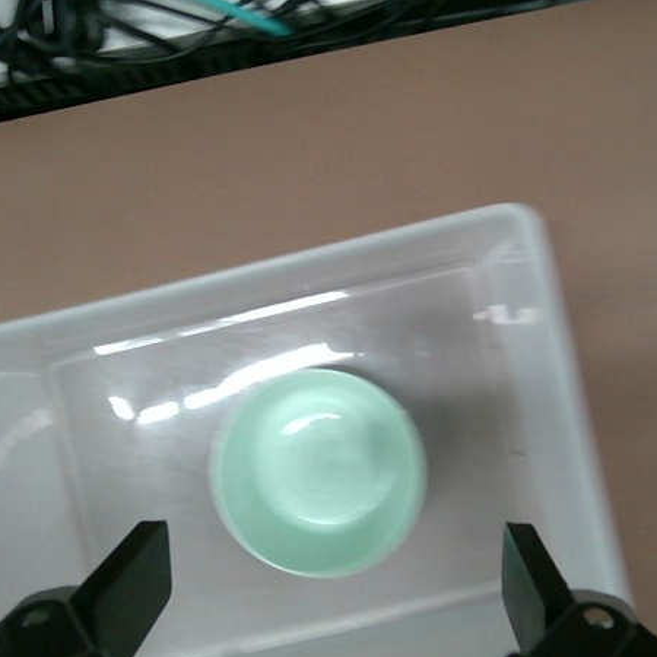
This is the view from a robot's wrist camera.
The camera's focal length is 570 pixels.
Euclidean distance, fingertips → the box at pixel (551, 323)?
=> 165 millimeters
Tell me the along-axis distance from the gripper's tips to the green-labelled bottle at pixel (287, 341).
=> I can't tell, because I don't see any green-labelled bottle.
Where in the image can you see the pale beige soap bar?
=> No pale beige soap bar in view, so I can't say.
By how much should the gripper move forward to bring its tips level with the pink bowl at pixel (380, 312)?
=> There isn't a pink bowl in this view.
